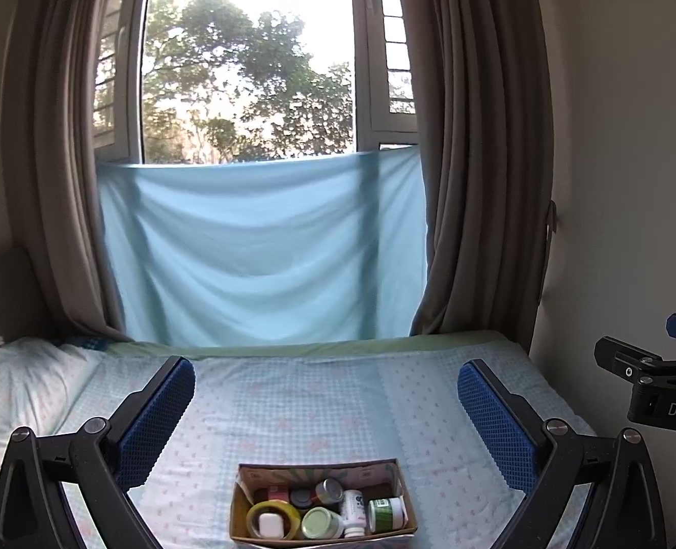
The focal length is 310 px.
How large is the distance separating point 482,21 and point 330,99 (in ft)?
2.060

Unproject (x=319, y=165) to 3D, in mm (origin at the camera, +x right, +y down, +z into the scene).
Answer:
(-63, -387, 1066)

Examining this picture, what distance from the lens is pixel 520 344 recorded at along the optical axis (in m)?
1.086

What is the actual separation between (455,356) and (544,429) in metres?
0.966

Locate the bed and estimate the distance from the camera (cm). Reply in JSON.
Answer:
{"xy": [307, 407], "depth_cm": 78.8}

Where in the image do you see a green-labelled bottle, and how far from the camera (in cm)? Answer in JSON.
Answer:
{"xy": [386, 514], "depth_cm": 44.2}

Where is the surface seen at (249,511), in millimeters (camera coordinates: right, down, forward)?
(-159, 439, 439)

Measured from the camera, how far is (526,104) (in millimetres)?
812

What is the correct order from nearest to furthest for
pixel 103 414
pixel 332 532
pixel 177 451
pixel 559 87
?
pixel 332 532
pixel 177 451
pixel 103 414
pixel 559 87

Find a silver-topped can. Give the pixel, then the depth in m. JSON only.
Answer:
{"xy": [328, 490], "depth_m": 0.490}

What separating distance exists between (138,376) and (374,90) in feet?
4.203

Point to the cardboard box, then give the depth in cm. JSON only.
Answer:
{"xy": [399, 478], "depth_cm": 49.3}

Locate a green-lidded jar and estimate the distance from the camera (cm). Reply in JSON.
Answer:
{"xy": [320, 523], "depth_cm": 43.6}

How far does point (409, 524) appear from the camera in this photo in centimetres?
40.8

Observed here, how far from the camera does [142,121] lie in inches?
38.00

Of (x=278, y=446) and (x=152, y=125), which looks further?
(x=152, y=125)

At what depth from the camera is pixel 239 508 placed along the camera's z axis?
438 millimetres

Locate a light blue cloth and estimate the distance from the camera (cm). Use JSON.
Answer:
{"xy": [262, 244], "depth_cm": 114.3}

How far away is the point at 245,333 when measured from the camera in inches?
49.88

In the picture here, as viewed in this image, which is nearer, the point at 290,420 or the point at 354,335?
the point at 290,420

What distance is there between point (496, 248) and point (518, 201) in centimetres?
18.9

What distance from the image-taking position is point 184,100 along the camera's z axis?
0.962 metres

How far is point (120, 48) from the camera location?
781 millimetres
